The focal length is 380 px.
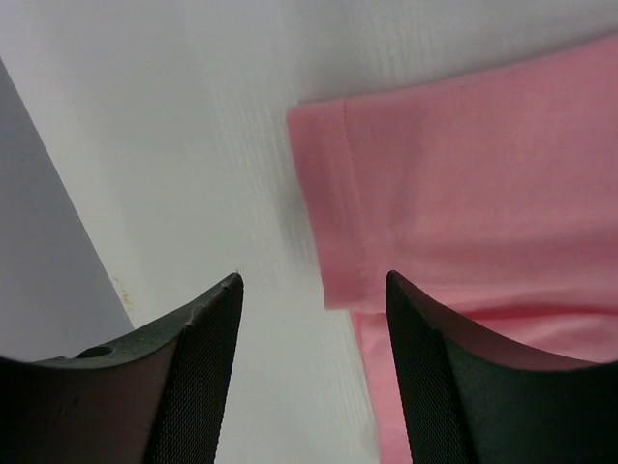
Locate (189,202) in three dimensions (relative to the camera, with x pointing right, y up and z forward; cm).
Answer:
(-6.1, 1.5, 19.5)

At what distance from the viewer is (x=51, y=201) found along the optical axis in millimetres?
230

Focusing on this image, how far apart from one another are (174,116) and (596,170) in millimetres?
172

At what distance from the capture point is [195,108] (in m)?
0.171

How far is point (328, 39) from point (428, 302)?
0.101 m

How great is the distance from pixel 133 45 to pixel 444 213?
0.502ft

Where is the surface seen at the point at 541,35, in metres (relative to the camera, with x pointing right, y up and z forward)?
(0.074, 0.063, 0.119)

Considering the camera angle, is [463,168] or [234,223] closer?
[463,168]

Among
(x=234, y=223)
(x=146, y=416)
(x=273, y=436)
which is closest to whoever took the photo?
(x=146, y=416)

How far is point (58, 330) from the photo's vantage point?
0.271 metres

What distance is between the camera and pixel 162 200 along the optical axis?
0.657 ft

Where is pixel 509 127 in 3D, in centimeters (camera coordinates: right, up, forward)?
(7.1, 3.7, 13.3)

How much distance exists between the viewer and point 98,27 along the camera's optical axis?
0.169 meters

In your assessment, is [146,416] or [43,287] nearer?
[146,416]

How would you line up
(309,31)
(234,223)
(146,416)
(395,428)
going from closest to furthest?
(146,416) < (309,31) < (234,223) < (395,428)

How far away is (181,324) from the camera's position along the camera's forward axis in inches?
3.68

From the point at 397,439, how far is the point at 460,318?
6.18 inches

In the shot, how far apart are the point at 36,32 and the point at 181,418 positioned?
0.195 m

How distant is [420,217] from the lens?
0.158 m

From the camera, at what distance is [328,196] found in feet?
0.551

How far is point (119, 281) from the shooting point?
241 mm

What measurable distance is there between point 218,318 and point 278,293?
89mm

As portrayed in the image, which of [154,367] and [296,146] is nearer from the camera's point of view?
[154,367]
